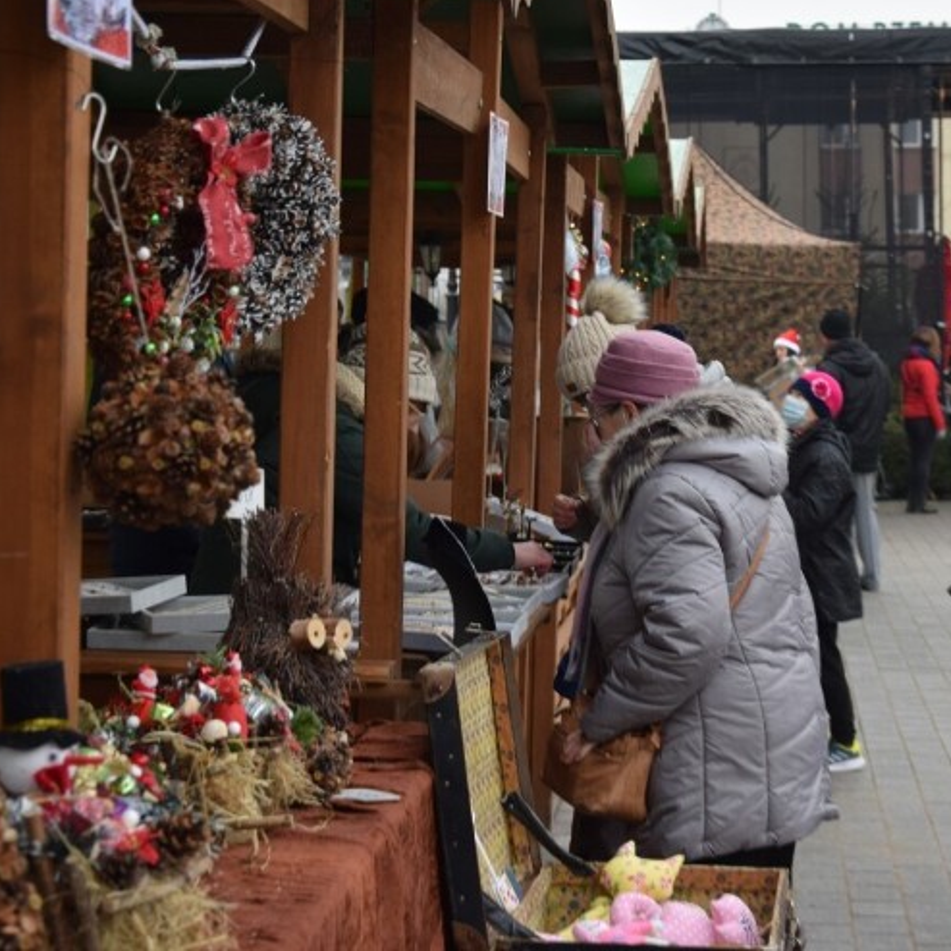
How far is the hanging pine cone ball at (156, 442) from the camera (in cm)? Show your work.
Endpoints: (76, 442), (254, 442)
Real size ~ 25.9 cm
Size in the image = 254 - 76 = 178 px
Focal length ~ 2020 px
Depth = focal length * real size / size in the image = 2020 * 25.9 / 178 = 293.9 cm
